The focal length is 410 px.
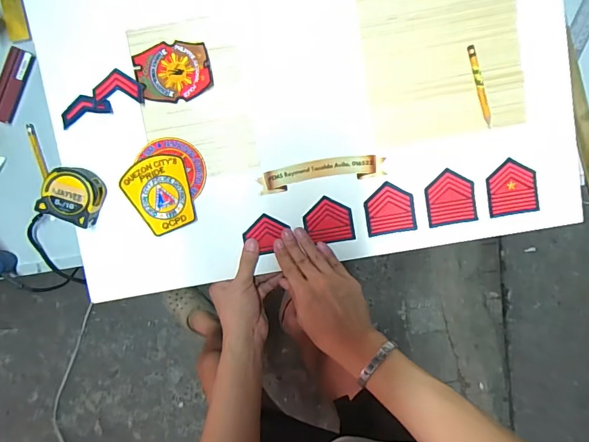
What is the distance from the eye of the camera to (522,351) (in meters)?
1.374

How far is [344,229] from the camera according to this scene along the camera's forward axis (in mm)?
544

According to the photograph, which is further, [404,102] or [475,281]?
[475,281]

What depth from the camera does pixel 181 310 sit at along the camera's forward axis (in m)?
1.216

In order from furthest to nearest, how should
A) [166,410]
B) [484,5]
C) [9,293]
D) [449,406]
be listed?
1. [166,410]
2. [9,293]
3. [484,5]
4. [449,406]

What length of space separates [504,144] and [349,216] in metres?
0.220

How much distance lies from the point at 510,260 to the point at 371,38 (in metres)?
1.056

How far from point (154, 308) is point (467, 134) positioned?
3.385 ft

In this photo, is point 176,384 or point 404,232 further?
point 176,384

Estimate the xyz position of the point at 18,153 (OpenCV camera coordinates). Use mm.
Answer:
(-359, -88, 510)

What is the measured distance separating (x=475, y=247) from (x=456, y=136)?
0.831 metres

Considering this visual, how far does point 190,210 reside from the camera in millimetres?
528

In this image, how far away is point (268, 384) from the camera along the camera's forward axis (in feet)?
4.412

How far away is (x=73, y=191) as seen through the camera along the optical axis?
0.479 metres

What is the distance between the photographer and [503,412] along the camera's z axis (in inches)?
53.93

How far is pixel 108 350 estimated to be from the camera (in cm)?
124.6

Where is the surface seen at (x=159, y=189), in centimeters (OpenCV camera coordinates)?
(-17.7, -4.1, 52.2)

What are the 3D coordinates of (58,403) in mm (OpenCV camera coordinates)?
(-764, 588, 1272)

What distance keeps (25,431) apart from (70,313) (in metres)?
0.463

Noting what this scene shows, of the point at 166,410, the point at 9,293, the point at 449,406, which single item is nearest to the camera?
the point at 449,406

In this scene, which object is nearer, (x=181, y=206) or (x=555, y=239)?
(x=181, y=206)

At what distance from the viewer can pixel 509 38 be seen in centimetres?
52.9

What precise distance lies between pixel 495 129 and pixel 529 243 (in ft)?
3.045
